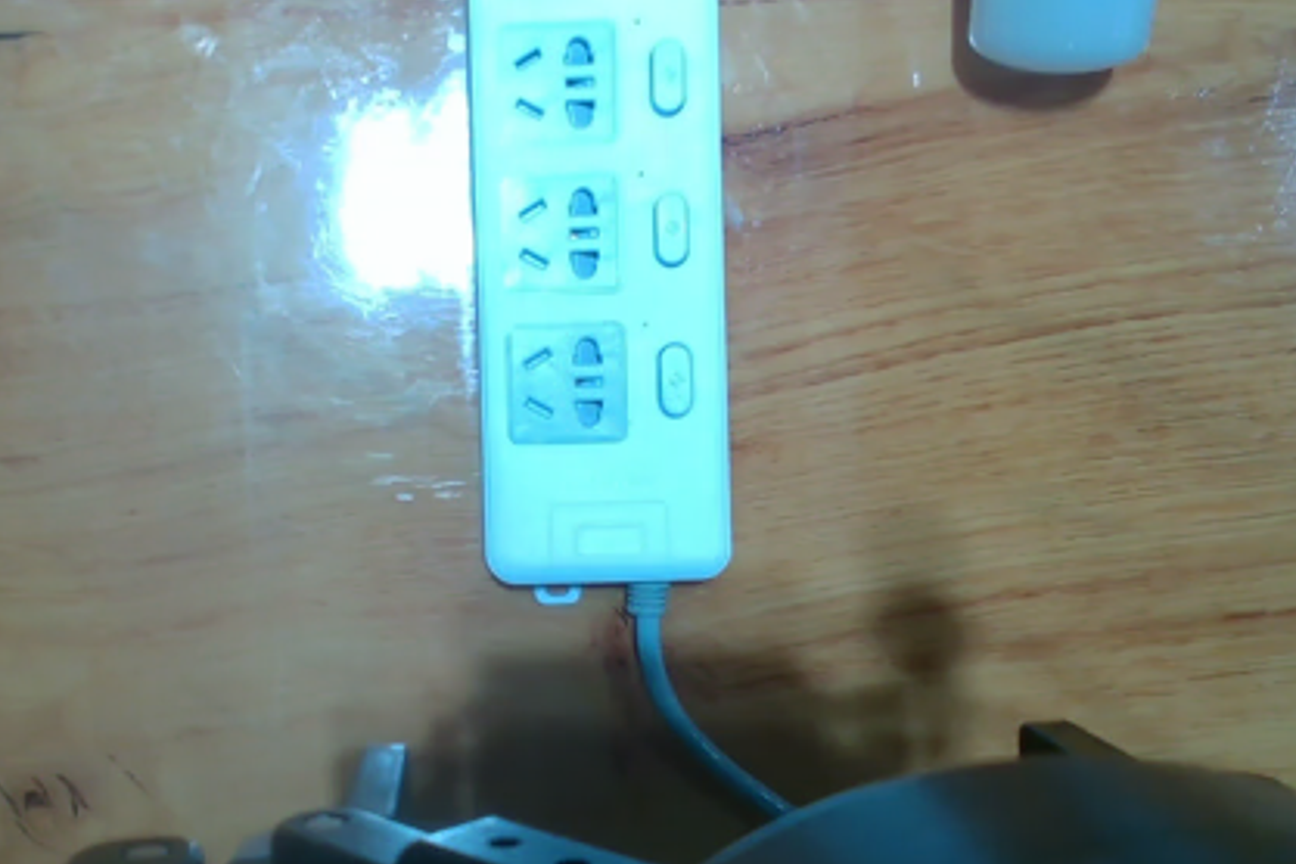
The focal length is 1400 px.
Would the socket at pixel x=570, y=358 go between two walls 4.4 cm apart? Yes.
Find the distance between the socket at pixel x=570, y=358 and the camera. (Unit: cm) Approx. 39.4 cm.
